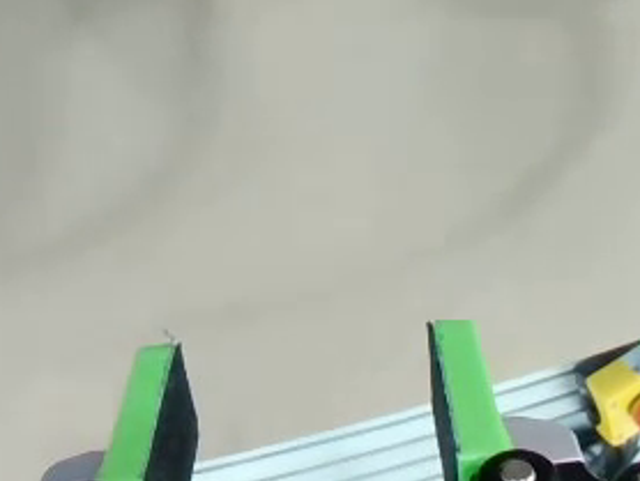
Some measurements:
When point column 279, row 217 and point column 141, row 17 are compared by distance to the camera, the closer is point column 141, row 17.
When point column 74, row 79 and point column 224, row 245 are compared by distance to the camera, the closer is point column 74, row 79.
The distance from the camera to point column 88, row 141 is 14.8 inches.
From the lens, point column 37, row 132 is about 14.4 inches away.
